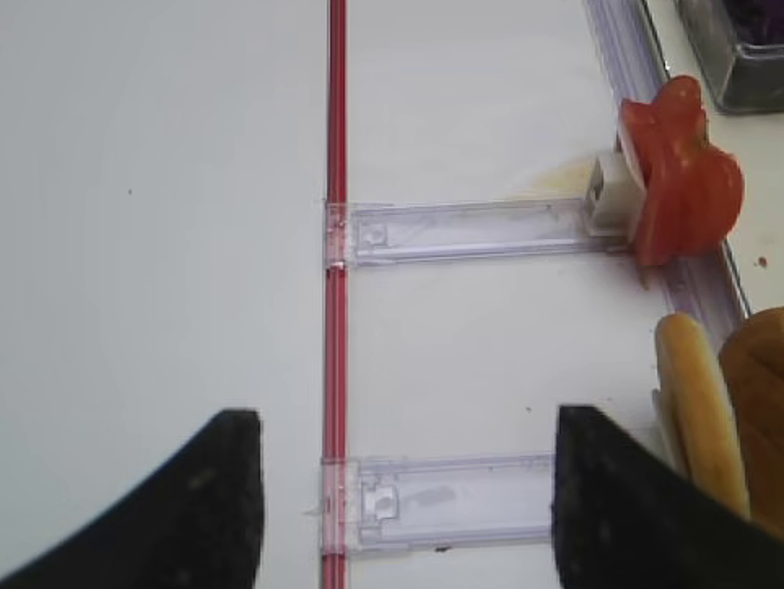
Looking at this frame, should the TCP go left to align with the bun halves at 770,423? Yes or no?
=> no
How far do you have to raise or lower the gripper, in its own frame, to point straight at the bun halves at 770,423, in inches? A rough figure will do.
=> 3 in down.
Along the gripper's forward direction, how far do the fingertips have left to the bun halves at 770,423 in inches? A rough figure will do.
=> 6 in forward.
